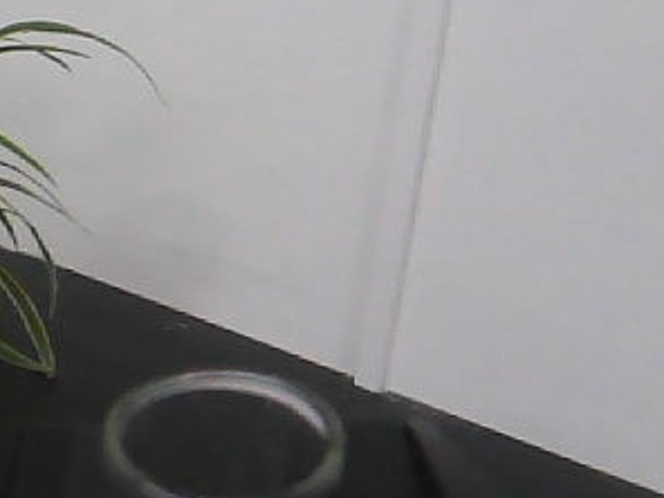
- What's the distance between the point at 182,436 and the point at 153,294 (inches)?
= 40.3
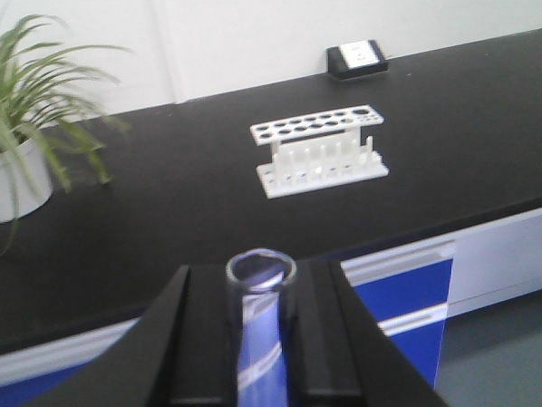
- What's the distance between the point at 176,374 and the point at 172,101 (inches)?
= 45.9
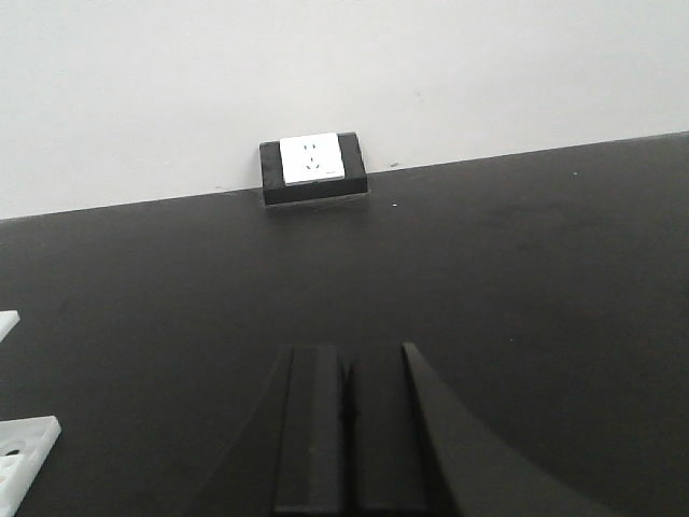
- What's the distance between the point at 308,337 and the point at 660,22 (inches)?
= 28.6
